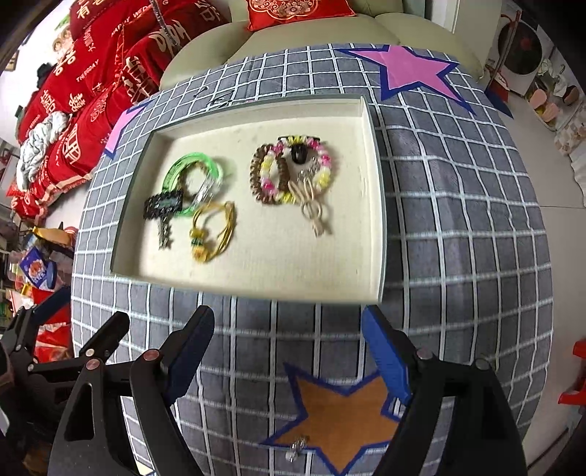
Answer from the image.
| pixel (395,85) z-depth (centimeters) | 22.6 |
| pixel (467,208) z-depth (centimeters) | 17.6 |
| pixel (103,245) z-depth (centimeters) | 27.2 |
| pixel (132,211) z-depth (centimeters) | 24.1 |
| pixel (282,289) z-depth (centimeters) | 19.9 |
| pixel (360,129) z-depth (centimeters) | 21.9 |
